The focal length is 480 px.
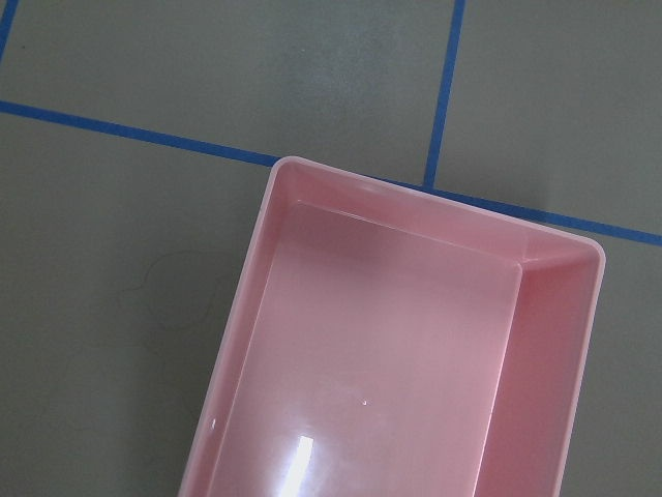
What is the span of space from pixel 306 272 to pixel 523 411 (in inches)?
8.30

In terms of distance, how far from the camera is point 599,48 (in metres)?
0.467

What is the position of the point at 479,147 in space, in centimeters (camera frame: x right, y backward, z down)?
(13.8, -44.9, -9.3)

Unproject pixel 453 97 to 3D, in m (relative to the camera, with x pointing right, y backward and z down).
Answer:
(0.114, -0.452, -0.141)

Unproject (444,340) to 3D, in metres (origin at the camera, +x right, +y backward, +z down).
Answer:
(0.100, -0.428, 0.083)

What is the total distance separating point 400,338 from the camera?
42.5 cm

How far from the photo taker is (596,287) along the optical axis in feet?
1.115

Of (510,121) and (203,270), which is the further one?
(510,121)

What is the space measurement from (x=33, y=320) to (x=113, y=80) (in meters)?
0.222

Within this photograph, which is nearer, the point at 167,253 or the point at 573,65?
the point at 167,253

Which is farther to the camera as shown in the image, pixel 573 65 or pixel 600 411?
pixel 573 65

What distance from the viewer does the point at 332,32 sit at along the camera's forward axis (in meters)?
0.450

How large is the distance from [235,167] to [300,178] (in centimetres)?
9.6

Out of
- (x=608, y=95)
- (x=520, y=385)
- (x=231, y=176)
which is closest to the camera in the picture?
(x=520, y=385)

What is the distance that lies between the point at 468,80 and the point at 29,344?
458 millimetres

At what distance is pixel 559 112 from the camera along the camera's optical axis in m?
0.458

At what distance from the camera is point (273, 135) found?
436 millimetres

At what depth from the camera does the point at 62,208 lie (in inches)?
16.42

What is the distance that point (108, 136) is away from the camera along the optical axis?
42.6 centimetres

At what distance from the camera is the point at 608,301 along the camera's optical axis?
1.456ft

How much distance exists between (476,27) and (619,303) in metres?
0.294

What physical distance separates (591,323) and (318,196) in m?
0.227

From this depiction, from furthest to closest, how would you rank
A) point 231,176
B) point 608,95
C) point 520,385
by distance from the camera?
point 608,95
point 231,176
point 520,385
